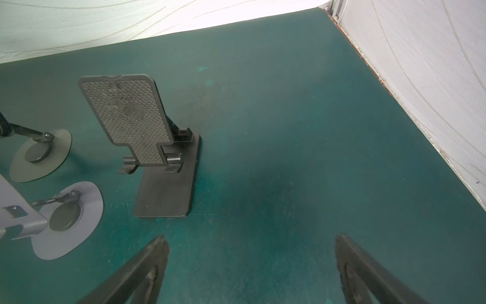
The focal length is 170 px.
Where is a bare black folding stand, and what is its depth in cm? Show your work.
Location: (123, 99)
Endpoints: (124, 75), (184, 216)
Apparent size = sqrt((184 - 124)^2 + (216 - 75)^2) = 153 px
Physical size ≈ 15.4 cm
Depth = focal length * physical size / apparent size = 170 * 15.4 / 153 = 17.1 cm
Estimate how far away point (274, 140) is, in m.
0.259
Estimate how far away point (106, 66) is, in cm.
35.5
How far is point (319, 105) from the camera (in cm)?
28.5
